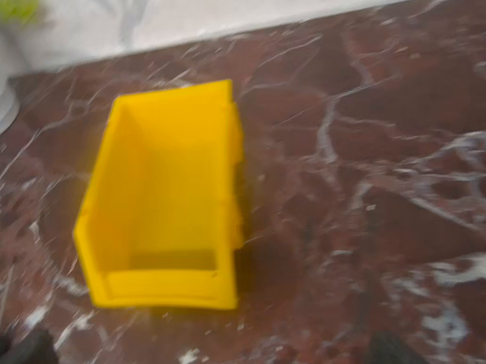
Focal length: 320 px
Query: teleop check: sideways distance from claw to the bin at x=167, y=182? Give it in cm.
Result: left 4.9 cm
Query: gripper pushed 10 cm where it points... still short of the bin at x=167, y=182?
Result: yes
